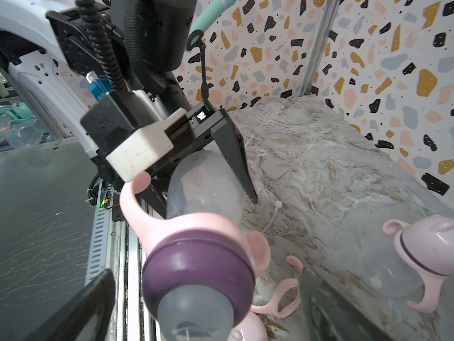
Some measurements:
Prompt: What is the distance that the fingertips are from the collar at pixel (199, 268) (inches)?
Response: 0.6 in in a straight line.

